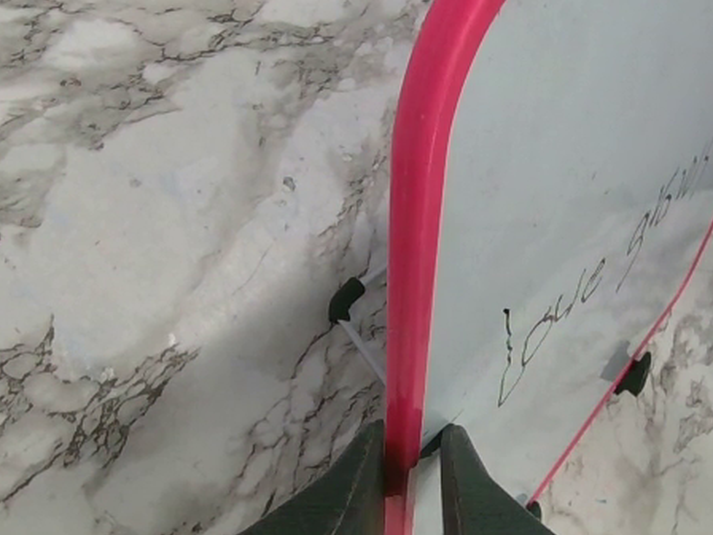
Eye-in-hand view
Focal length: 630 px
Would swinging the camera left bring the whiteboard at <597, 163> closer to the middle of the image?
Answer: no
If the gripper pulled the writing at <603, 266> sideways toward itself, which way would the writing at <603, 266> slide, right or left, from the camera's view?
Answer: left
